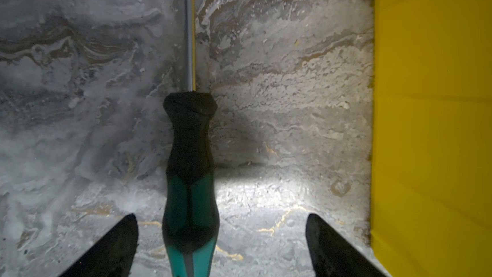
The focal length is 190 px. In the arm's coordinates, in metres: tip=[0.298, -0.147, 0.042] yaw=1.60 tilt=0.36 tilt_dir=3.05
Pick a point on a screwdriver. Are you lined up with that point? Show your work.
Screwdriver: at (190, 188)
Going straight down, the gripper lands at: (221, 212)
Gap right in the image: about -0.016 m
Gap up in the image: about 0.018 m
Image right, in the arm's axes = (cos(yaw), sin(yaw)) = (cos(1.60), sin(1.60)) = (-0.029, 1.000)
Image up, in the arm's axes = (-sin(yaw), cos(yaw)) = (-1.000, -0.029)
Move = gap right * image right + gap up * image up = -0.016 * (-0.029, 1.000) + 0.018 * (-1.000, -0.029) = (-0.018, -0.017) m
Goal = tip + move = (0.298, -0.147) + (-0.018, -0.017) = (0.280, -0.164) m
Length of the move = sqrt((-0.018)^2 + (-0.017)^2) = 0.025 m
Lined up (within 0.02 m)? 0.025 >= 0.02, so no
